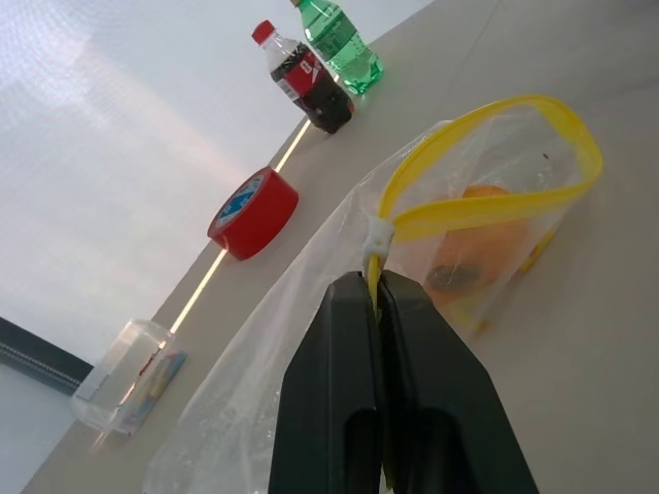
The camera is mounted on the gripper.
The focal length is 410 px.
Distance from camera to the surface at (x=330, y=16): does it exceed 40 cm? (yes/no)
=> Yes.
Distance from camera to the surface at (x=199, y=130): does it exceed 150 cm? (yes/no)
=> No.
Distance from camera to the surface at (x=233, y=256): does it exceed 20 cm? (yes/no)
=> Yes.
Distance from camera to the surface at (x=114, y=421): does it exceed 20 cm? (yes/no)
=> Yes.
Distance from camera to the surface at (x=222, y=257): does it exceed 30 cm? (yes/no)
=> Yes.
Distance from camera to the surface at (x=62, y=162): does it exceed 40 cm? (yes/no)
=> Yes.
